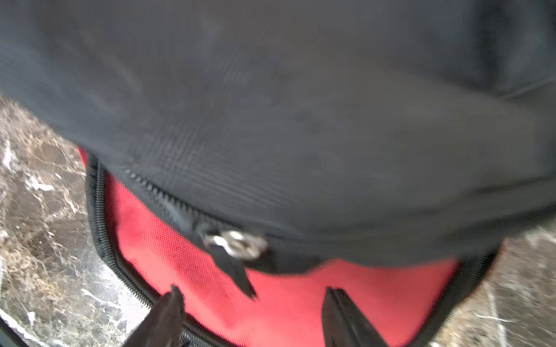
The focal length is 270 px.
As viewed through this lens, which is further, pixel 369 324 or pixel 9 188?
pixel 9 188

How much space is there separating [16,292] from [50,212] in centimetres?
7.6

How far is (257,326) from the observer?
0.567ft

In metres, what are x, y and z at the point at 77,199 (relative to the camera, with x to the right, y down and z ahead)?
(-0.207, 0.025, 0.258)

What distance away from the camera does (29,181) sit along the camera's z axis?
25.7 centimetres

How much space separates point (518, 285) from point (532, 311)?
0.87 inches

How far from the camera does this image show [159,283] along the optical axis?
17.1cm

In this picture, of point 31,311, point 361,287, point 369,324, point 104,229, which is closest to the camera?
point 369,324

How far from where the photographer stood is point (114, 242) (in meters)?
0.170

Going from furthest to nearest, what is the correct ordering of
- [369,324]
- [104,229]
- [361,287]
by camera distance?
[361,287] → [104,229] → [369,324]

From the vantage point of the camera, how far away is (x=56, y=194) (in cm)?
25.7

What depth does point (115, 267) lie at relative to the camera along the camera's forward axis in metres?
0.165

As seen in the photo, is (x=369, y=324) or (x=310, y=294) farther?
(x=310, y=294)

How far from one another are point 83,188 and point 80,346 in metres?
0.138

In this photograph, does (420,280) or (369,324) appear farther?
(420,280)

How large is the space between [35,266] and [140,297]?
175mm

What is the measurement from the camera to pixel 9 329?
0.242m

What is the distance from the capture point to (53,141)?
0.263m

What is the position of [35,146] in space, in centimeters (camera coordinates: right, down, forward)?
(-26.2, -2.7, 26.1)

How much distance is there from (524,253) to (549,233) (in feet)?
0.099

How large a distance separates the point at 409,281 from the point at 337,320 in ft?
0.455

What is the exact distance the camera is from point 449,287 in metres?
0.208

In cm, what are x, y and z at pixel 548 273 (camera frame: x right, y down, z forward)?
(24.6, 8.4, 27.6)
